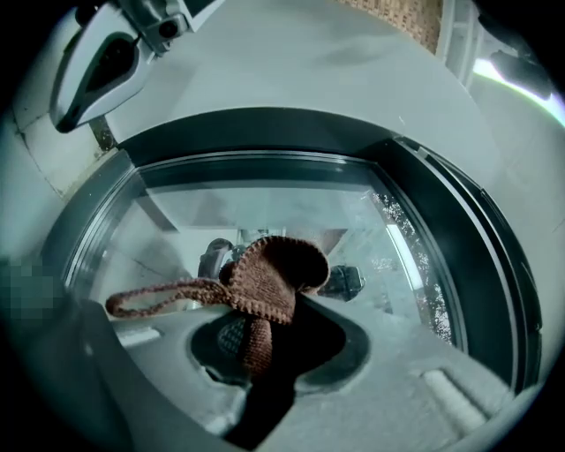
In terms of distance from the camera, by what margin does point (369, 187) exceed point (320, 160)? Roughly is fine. About 53 mm
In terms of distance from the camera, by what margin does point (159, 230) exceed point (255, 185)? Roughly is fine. About 177 mm
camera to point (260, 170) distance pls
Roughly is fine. About 345 mm
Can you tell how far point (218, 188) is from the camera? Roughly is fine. About 390 mm
